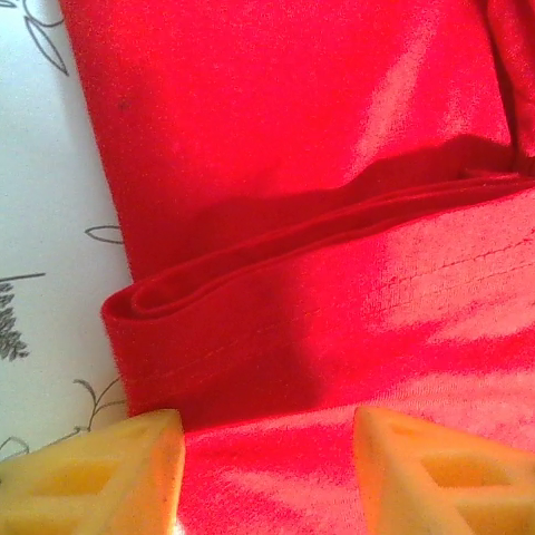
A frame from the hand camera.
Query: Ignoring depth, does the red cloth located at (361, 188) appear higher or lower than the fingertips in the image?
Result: higher
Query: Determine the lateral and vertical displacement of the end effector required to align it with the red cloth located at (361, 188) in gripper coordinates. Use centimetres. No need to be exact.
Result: 2 to the right; 4 up
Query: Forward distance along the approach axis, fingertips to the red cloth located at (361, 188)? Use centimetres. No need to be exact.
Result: 4
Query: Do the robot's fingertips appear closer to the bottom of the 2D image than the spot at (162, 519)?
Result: no
